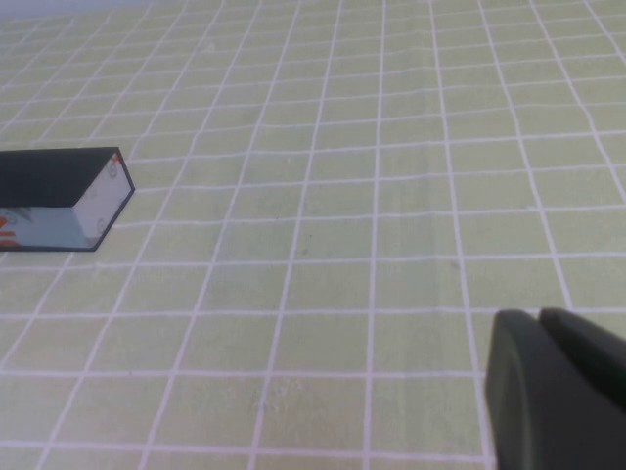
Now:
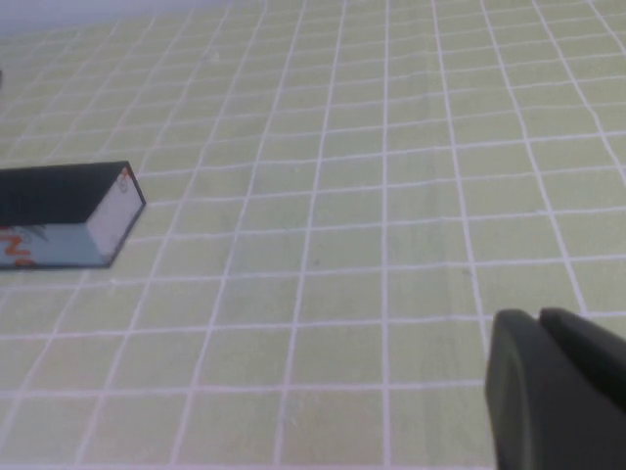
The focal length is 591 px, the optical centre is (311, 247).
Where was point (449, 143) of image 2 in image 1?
[442, 138]
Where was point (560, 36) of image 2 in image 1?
[556, 37]
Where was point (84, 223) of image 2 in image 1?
[71, 207]
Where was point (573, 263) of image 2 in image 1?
[561, 259]
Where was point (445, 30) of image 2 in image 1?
[442, 28]
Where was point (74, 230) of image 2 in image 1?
[61, 213]
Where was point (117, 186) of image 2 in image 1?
[107, 171]
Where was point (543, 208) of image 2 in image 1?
[533, 204]
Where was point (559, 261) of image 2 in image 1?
[547, 257]
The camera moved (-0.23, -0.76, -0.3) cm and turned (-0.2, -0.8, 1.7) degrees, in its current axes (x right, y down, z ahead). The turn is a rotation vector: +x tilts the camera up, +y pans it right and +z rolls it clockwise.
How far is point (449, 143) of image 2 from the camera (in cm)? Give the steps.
In image 1: (442, 138)
Lens distortion: small
Without the rotation = (442, 138) rotated by (0.2, 0.8, -1.7) degrees = (447, 132)
Shift in y = 132 - 143 = -11 px
Pixels from centre = 132 - 247 = -115 px
Depth = (focal length × move down - pixels from centre × move ahead) / shift = (591 × (-0.76) - (-115) × (-0.3)) / (-11) = (-449.16 - 34.5) / (-11) = -483.66 / (-11) = 44.0 cm
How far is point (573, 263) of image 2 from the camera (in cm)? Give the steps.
In image 1: (561, 259)
Lens distortion: small
Without the rotation = (561, 259) rotated by (0.2, 0.8, -1.7) degrees = (571, 249)
Shift in y = 249 - 263 = -14 px
Pixels from centre = 249 - 247 = 2 px
Depth = (focal length × move down - pixels from centre × move ahead) / shift = (591 × (-0.76) - 2 × (-0.3)) / (-14) = (-449.16 - (-0.6)) / (-14) = -448.56 / (-14) = 32.0 cm
